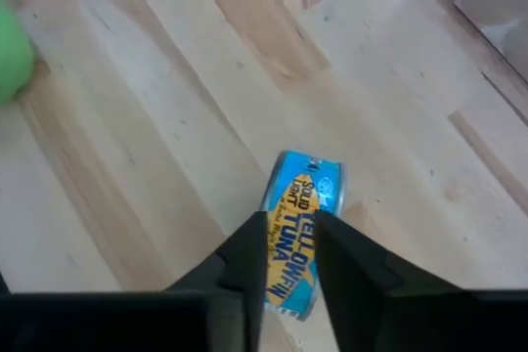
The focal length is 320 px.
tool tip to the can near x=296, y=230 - 2.5 centimeters
